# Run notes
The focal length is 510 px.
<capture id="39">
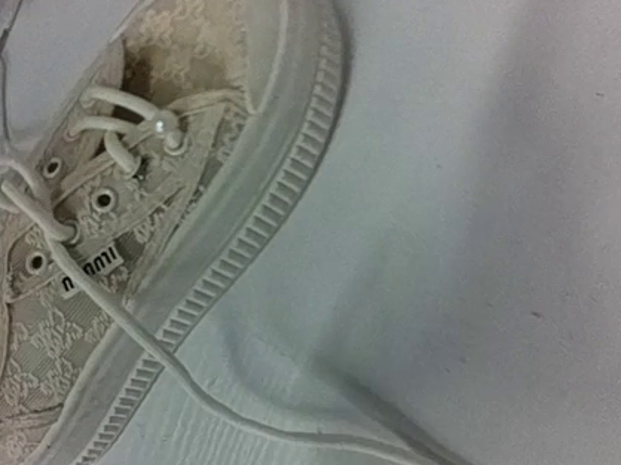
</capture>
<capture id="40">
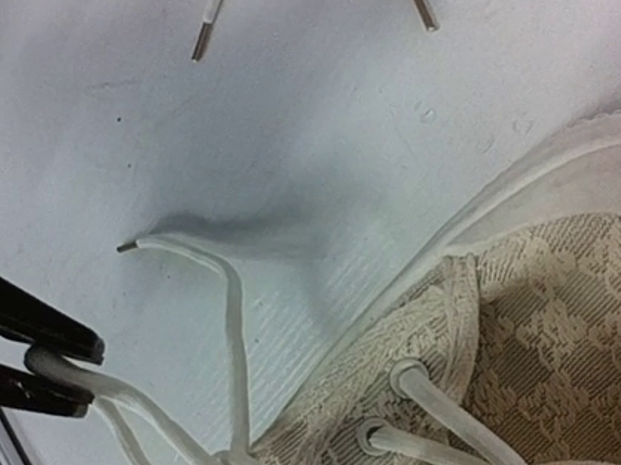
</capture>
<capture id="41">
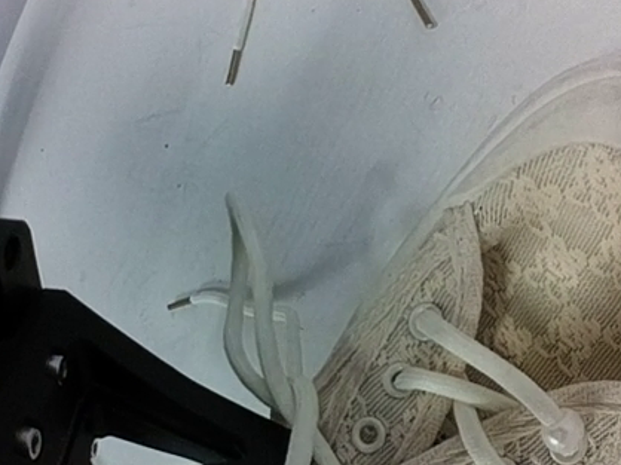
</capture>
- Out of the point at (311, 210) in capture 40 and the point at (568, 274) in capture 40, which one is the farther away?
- The point at (311, 210) in capture 40.
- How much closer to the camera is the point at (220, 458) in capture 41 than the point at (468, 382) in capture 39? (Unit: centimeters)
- 5 centimetres.
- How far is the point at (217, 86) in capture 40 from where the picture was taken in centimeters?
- 21 centimetres.
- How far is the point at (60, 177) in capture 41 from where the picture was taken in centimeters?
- 35 centimetres.
